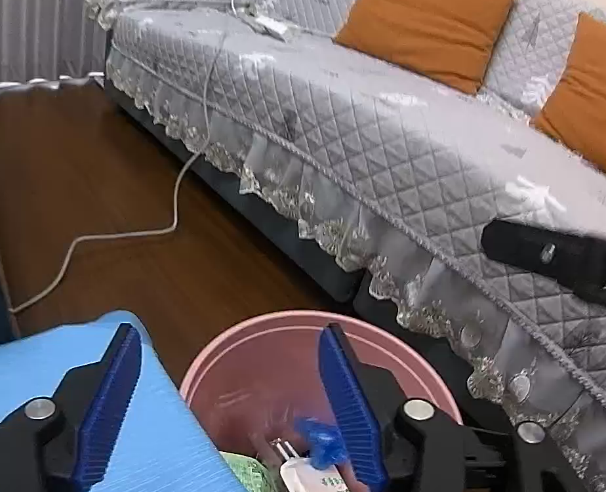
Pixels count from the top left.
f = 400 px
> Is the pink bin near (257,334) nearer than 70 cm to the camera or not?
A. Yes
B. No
A
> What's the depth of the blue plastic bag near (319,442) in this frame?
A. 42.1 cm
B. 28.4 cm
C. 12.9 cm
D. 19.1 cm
A
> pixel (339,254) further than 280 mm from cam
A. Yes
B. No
A
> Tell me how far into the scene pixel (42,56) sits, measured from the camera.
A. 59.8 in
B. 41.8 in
A
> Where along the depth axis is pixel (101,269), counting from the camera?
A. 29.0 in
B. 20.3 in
A
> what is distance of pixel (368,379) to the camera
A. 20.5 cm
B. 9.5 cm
B
